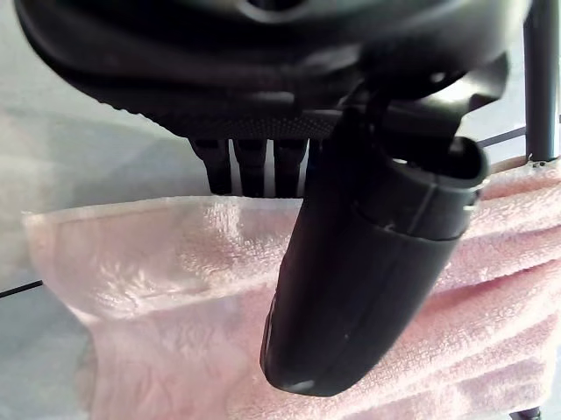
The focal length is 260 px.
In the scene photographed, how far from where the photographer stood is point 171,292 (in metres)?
0.162

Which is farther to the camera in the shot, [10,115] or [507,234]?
[10,115]

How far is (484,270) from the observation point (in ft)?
0.477

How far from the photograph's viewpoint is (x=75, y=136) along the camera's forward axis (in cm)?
19.1

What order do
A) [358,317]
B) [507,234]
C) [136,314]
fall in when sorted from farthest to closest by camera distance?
[136,314] > [507,234] > [358,317]

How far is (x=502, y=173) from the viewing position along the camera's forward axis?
136mm

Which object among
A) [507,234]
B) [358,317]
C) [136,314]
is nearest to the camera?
[358,317]

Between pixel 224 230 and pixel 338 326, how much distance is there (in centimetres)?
9.7

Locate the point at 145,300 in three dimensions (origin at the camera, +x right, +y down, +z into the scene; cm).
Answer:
(-9.1, 4.9, 16.4)

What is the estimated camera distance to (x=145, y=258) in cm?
15.0

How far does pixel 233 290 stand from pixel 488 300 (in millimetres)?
145

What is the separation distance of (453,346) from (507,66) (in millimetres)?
148

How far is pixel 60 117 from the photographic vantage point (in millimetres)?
186

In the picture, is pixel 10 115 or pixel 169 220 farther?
pixel 10 115

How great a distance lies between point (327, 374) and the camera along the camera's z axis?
7.4 centimetres

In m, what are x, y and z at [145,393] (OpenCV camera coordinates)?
(-0.103, 0.119, 0.184)

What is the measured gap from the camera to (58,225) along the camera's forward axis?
139 mm

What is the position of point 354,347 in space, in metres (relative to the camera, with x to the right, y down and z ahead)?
(0.015, 0.032, 0.067)

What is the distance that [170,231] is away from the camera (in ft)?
0.472

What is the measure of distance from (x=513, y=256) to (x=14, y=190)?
0.344 metres

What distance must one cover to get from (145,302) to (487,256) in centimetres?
20.0

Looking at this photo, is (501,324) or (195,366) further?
(195,366)
